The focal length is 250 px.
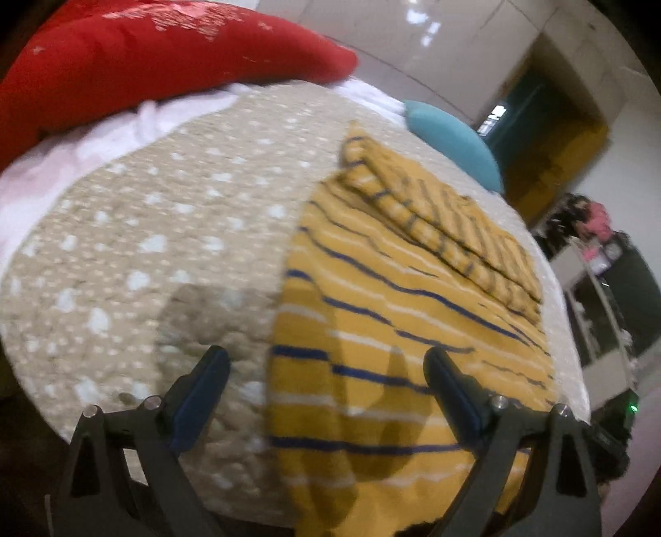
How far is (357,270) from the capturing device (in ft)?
0.592

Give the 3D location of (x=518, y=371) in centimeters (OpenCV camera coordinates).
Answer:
(19.9, 9.8, 19.5)

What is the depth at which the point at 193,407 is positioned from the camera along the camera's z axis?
0.223 feet

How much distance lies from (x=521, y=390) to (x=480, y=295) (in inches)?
4.72

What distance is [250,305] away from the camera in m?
0.133

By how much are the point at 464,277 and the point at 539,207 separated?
294.2 centimetres

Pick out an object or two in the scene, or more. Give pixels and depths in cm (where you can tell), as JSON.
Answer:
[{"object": "teal pillow", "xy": [450, 141], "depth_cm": 68.5}, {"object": "long red cushion", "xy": [157, 54]}, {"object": "doorway", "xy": [533, 136]}, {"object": "yellow sweater", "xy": [397, 314], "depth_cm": 17.2}, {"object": "white sheet", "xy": [62, 161]}, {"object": "beige dotted quilt", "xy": [157, 256], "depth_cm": 12.0}]

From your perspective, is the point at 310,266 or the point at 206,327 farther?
the point at 310,266

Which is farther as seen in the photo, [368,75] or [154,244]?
[368,75]

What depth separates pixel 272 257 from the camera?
16.2 cm

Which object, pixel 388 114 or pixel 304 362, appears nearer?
pixel 304 362

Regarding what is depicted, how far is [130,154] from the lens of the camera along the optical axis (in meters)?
0.154

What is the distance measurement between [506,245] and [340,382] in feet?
1.350

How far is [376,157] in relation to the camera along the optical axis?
288 millimetres

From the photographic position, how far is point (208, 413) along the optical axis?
0.251 ft

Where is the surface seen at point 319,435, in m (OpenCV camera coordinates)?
(-0.004, 0.070, 0.097)

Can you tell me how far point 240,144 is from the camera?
0.233 metres

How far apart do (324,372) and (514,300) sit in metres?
0.295
